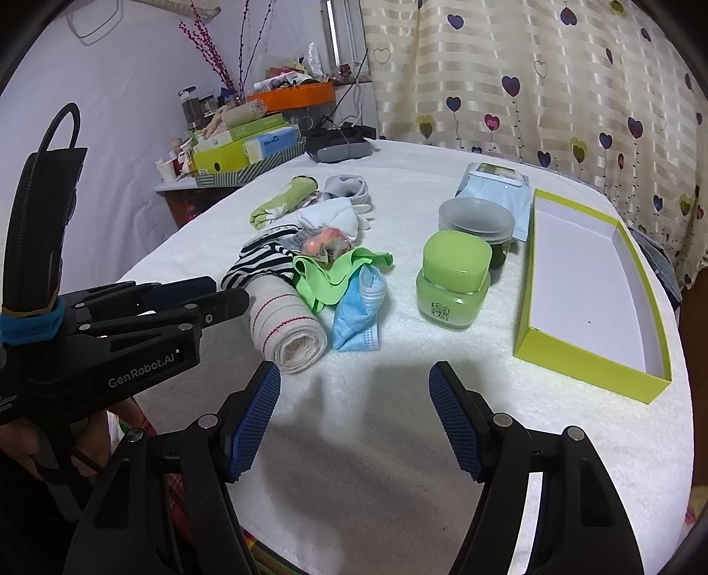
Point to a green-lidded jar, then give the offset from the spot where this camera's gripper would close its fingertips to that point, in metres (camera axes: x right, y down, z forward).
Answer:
(456, 283), offset (0.067, -0.045, 0.039)

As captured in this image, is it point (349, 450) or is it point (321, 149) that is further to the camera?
point (321, 149)

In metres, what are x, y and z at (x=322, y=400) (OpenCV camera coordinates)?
(-0.019, 0.068, 0.170)

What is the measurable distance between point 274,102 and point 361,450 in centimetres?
95.2

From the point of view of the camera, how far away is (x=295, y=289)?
7.93 inches

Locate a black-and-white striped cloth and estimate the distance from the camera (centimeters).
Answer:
[257,261], 22.4 centimeters

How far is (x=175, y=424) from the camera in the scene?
159 mm

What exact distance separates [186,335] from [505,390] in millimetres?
187

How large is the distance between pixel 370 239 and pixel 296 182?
0.159 meters

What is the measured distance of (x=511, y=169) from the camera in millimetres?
284

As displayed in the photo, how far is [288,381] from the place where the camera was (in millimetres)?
183

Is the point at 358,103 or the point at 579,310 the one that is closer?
the point at 579,310

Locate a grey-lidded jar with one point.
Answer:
(476, 217)

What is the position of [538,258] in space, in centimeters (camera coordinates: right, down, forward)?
(20.4, -4.2, 24.4)

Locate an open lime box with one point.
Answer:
[593, 354]

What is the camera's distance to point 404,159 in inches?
20.16

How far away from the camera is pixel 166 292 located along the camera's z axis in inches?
6.07

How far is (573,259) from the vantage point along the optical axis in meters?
0.237

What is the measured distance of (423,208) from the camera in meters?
0.345

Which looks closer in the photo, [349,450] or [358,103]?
[349,450]

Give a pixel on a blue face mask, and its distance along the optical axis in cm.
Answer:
[359,314], 17.5 cm

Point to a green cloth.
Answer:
(336,274)

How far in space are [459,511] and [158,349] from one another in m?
0.167
